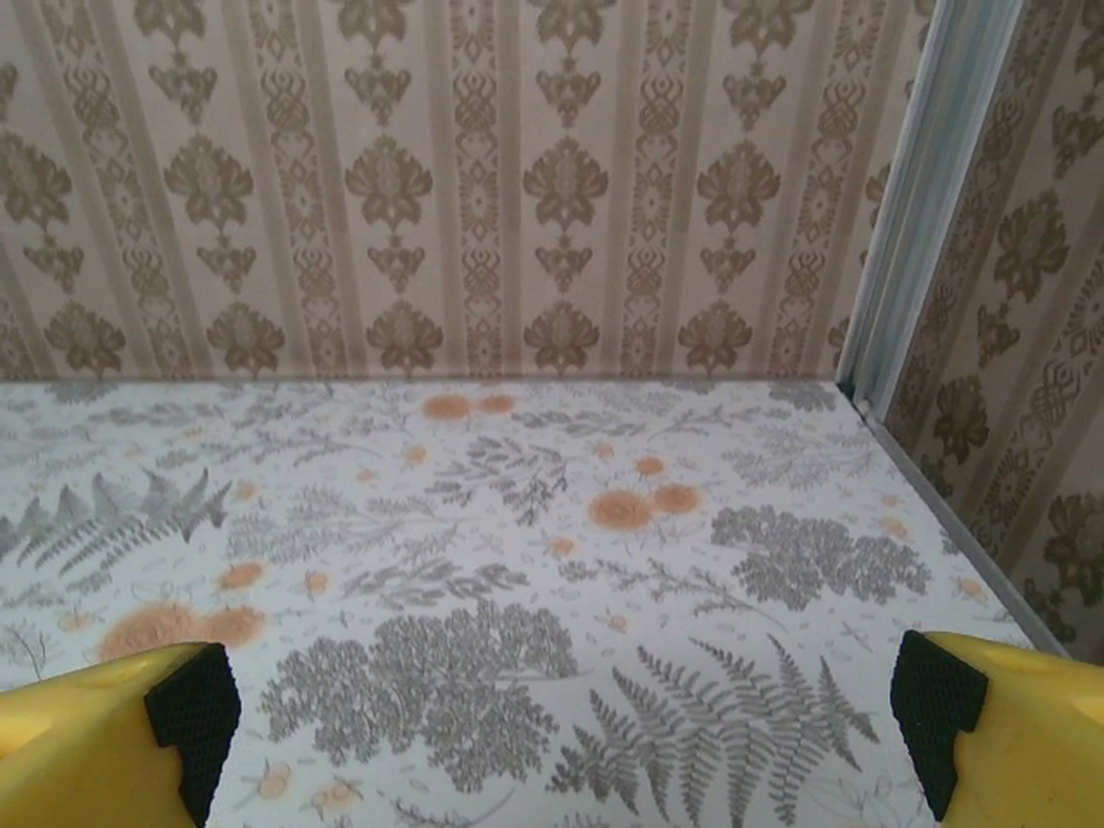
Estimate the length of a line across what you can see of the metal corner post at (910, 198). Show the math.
True size ≈ 5.4 cm
Endpoints: (885, 191), (953, 212)
Size in pixels = sqrt((953 - 885)^2 + (212 - 191)^2) = 71 px
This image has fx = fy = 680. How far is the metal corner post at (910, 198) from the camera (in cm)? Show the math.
Distance from the camera = focal length * true size / size in pixels = 680 * 5.4 / 71 = 51.7 cm
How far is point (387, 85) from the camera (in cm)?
50.0
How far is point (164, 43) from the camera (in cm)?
48.0
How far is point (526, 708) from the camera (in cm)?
32.6
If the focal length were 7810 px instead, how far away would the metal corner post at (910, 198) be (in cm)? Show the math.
Distance from the camera = focal length * true size / size in pixels = 7810 * 5.4 / 71 = 594.0 cm
